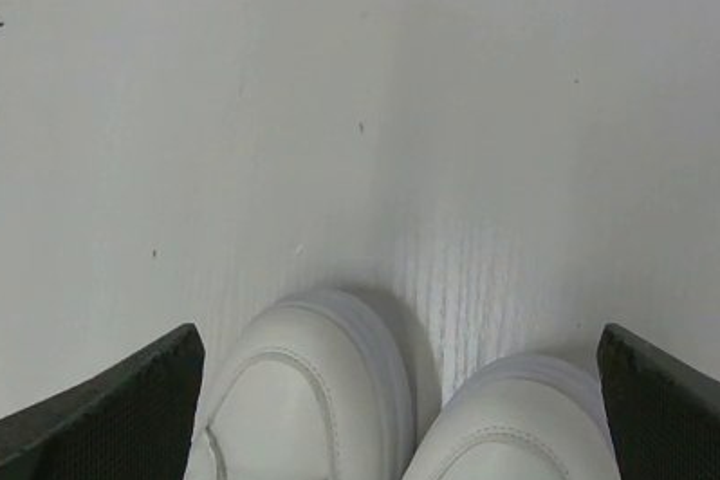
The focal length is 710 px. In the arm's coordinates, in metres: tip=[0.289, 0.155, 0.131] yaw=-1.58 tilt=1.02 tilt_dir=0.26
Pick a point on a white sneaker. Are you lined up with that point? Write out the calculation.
White sneaker: pixel (304, 435)
Where the gripper would land, going straight down: (531, 330)
Gap right in the picture ≈ -0.068 m
Gap up in the picture ≈ -0.035 m
Picture right, in the arm's axes = (cos(yaw), sin(yaw)) = (cos(-1.58), sin(-1.58)) = (-0.009, -1.000)
Picture up, in the arm's axes = (-sin(yaw), cos(yaw)) = (1.000, -0.009)
Move = gap right · picture right + gap up · picture up = -0.068 · (-0.009, -1.000) + (-0.035) · (1.000, -0.009) = (-0.034, 0.068) m
Target = tip + move = (0.289, 0.155) + (-0.034, 0.068) = (0.255, 0.223) m
Distance to move = √((-0.034)² + 0.068²) = 0.076 m
Lined up (within 0.02 m)? 0.076 ≥ 0.02, so no
